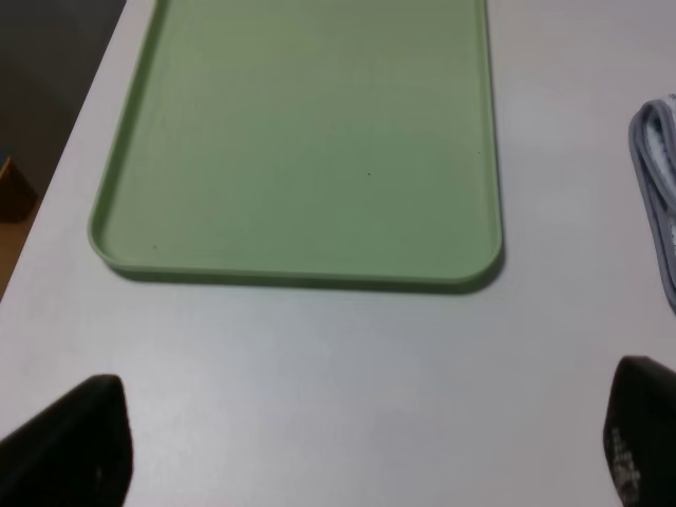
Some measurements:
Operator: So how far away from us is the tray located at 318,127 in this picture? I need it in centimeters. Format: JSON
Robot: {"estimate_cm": 45.4}
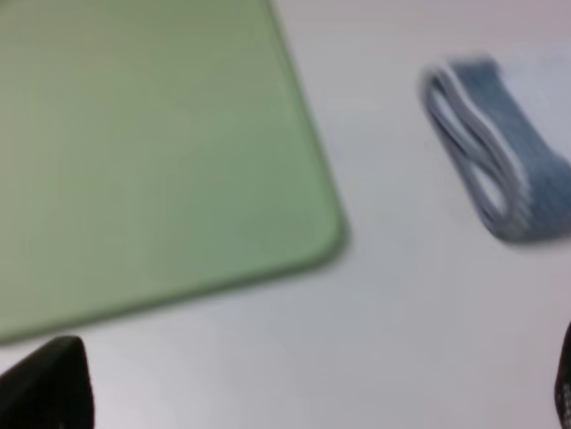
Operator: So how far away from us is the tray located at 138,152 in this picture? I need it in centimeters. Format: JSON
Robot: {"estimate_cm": 45.6}
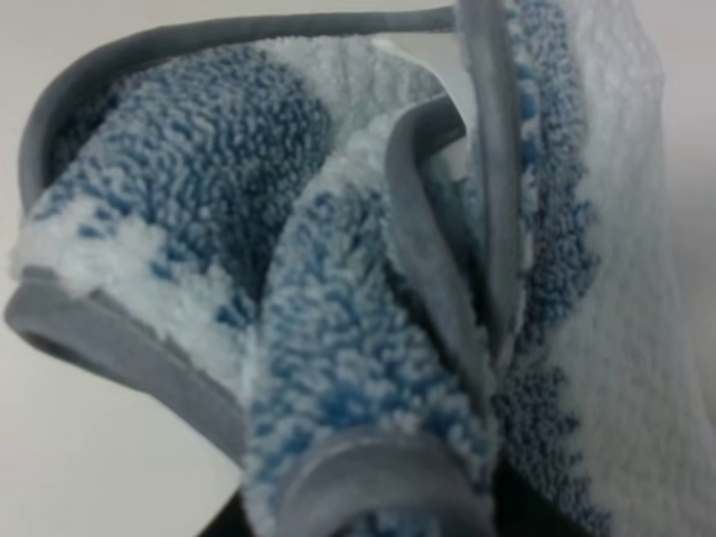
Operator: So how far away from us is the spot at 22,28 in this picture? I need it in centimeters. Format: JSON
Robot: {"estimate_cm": 18.6}
